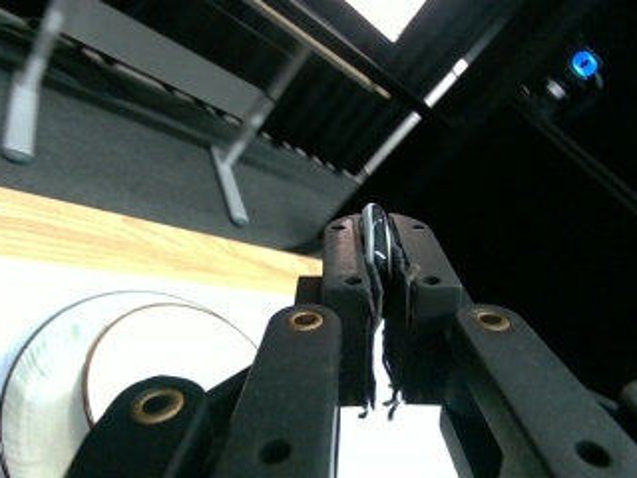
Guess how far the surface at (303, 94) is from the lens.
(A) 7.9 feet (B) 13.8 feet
(A) 7.9 feet
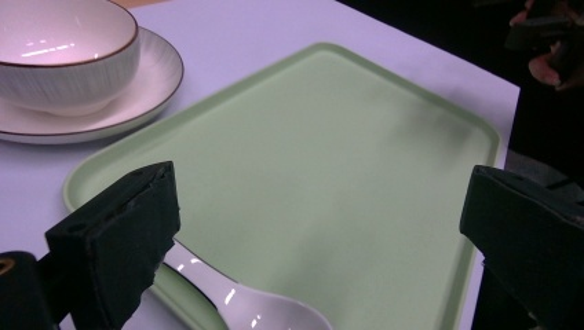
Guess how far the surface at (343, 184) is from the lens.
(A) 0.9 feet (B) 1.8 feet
(A) 0.9 feet
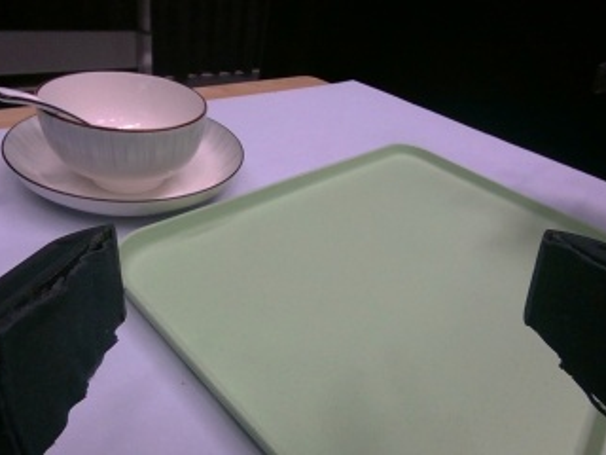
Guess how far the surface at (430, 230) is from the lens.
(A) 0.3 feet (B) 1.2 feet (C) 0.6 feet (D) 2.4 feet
(B) 1.2 feet
